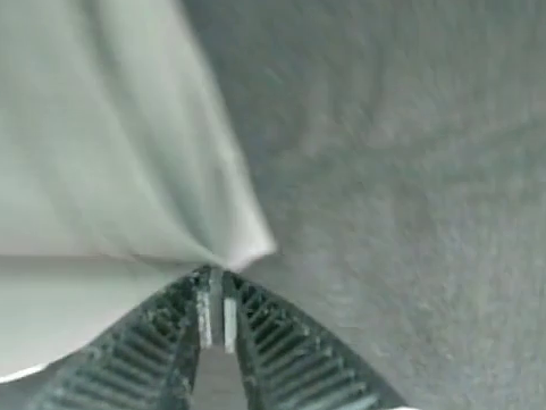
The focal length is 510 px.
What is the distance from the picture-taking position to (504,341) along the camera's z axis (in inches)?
6.32

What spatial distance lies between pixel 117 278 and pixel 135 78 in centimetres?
5.5

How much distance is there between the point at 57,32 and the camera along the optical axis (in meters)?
0.124

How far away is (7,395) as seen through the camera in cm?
15.1

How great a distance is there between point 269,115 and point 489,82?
0.060 meters

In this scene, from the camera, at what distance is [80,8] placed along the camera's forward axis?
0.404 feet

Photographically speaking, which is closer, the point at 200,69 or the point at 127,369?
the point at 127,369

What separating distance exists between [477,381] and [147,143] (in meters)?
0.125

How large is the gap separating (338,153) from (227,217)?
0.119 ft

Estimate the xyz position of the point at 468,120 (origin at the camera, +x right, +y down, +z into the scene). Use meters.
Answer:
(0.054, -0.023, 0.143)

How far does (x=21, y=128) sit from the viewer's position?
0.130 meters

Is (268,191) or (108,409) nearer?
(108,409)

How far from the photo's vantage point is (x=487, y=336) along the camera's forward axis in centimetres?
16.0

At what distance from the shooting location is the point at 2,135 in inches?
5.11

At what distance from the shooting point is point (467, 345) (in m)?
0.161

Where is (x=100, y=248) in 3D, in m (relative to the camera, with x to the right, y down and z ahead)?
(-0.047, 0.012, 0.139)

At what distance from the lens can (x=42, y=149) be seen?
132 millimetres

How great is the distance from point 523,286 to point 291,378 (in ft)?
0.317

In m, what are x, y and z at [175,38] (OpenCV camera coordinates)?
(-0.025, -0.042, 0.128)

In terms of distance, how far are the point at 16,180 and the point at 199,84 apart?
54 millimetres
